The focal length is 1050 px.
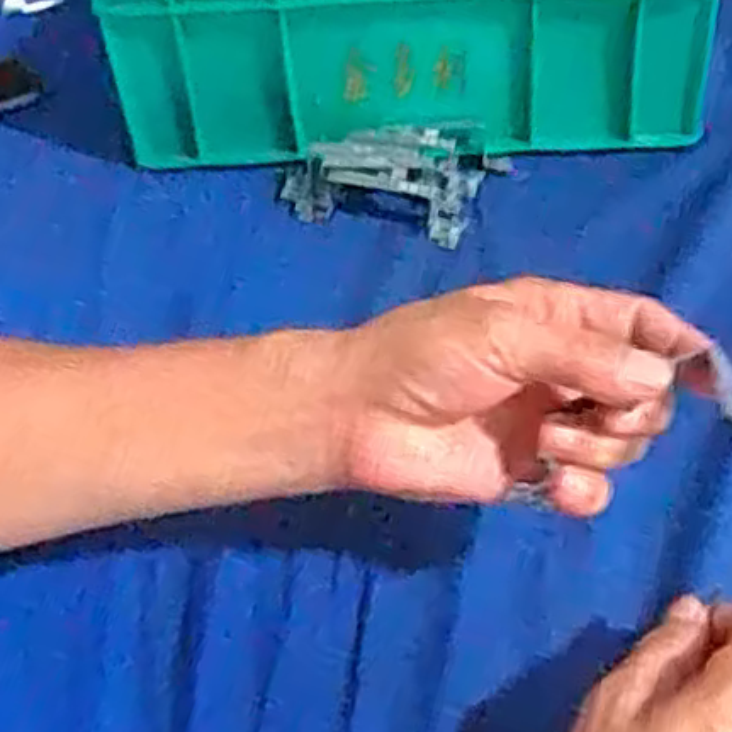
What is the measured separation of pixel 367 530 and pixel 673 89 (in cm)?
37.1

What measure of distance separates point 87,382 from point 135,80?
324 mm

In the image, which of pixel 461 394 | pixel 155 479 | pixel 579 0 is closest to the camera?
pixel 461 394

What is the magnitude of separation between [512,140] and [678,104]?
114mm

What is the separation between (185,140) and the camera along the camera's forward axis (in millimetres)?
702

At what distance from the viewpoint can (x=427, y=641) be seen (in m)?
0.46

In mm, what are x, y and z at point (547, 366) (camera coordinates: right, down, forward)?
(63, -1, 368)

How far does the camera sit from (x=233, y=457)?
1.333ft

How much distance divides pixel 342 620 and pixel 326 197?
0.28 m

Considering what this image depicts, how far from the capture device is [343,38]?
0.65m

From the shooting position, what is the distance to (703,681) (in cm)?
34.8

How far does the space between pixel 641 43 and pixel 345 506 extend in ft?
1.16

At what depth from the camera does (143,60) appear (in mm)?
661

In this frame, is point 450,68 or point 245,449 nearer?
point 245,449

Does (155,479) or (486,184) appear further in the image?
(486,184)

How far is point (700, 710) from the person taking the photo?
0.34 meters

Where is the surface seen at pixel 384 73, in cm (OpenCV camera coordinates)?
(1.2, -19.0, 66.7)

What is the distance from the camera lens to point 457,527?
477 mm

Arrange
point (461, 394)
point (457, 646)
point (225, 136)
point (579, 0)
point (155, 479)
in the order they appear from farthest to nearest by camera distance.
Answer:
point (225, 136) > point (579, 0) > point (457, 646) > point (155, 479) > point (461, 394)

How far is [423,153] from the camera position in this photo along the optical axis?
66.2cm

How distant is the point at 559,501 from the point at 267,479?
0.11m

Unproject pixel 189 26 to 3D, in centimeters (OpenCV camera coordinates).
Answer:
(-11.1, -21.1, 63.9)

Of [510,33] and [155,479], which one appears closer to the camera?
[155,479]
